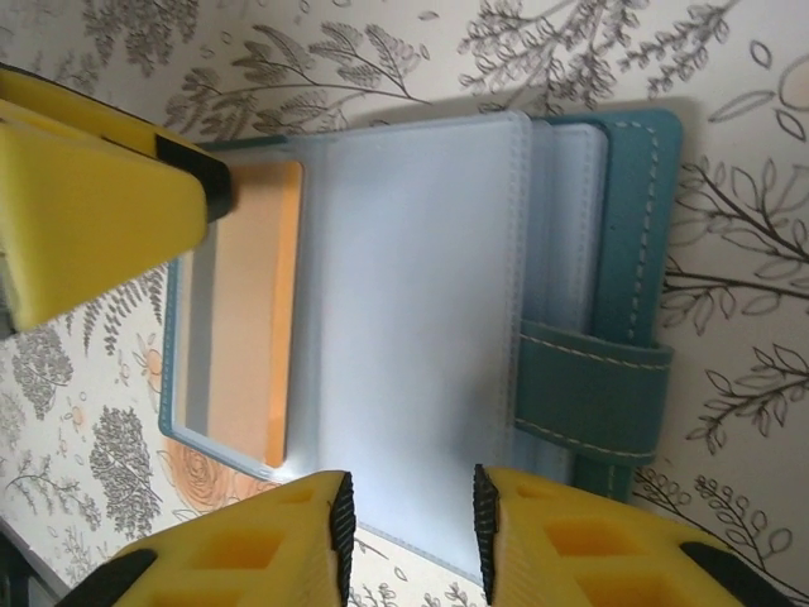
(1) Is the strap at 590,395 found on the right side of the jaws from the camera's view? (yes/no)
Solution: Yes.
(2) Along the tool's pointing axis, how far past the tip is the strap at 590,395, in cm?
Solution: 0.5
